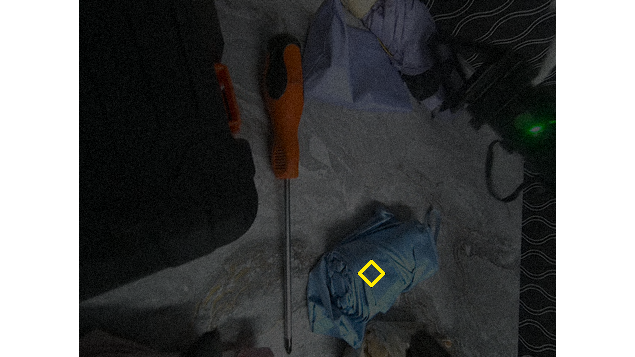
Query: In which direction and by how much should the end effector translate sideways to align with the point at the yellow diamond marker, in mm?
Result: right: 51
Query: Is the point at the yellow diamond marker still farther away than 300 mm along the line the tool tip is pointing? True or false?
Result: False.
